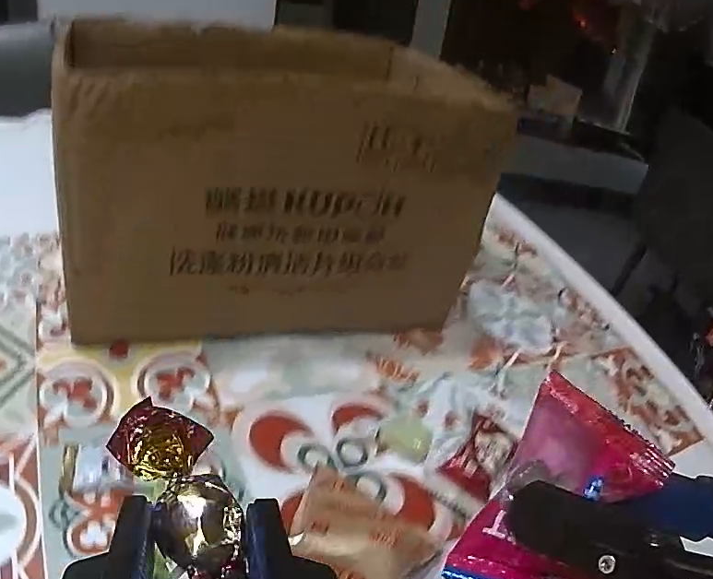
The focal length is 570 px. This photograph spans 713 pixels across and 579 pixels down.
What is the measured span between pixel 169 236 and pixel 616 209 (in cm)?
326.6

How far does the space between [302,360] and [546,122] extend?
2.499 m

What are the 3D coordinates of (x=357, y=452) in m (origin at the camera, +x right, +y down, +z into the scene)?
(0.002, 0.078, 0.268)

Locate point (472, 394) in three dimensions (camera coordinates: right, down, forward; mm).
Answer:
(70, 59, 326)

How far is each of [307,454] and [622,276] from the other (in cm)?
168.7

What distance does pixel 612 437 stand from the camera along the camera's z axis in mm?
165

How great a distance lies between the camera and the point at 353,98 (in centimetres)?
24.8

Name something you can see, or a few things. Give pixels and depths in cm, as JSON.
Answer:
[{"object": "foil candy", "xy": [196, 528], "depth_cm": 10.1}]

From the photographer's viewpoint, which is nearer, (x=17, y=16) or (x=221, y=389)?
(x=221, y=389)

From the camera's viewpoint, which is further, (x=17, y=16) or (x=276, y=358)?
(x=17, y=16)

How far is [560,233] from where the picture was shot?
254.4 centimetres

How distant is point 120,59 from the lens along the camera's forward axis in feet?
1.049

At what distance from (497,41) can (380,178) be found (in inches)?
102.57

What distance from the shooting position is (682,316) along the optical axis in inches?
77.76

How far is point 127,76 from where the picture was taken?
205 millimetres

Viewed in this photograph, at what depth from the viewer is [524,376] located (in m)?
0.354

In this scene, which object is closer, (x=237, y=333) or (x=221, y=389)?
(x=221, y=389)

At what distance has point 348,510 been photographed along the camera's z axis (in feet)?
0.658
